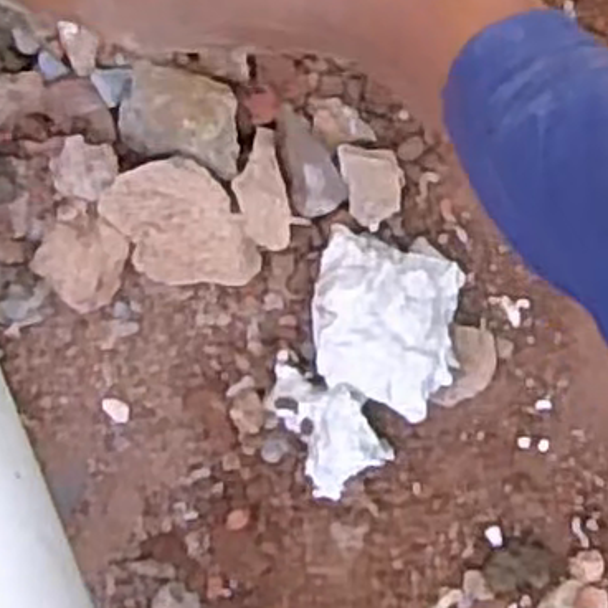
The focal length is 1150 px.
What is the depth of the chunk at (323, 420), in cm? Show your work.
Opposite edges: (282, 356), (356, 477)
Actual span ~ 5.3 cm
Apparent span = sqrt((356 - 282)**2 + (477 - 356)**2) = 142 px
Distance from the camera = focal length * actual span / apparent span = 1150 * 5.3 / 142 = 42.9 cm
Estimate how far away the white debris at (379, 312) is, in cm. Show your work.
Opposite edges: (442, 256), (395, 412)
Actual span ~ 6.0 cm
Apparent span = sqrt((442 - 395)**2 + (412 - 256)**2) = 163 px
Distance from the camera = focal length * actual span / apparent span = 1150 * 6.0 / 163 = 42.3 cm
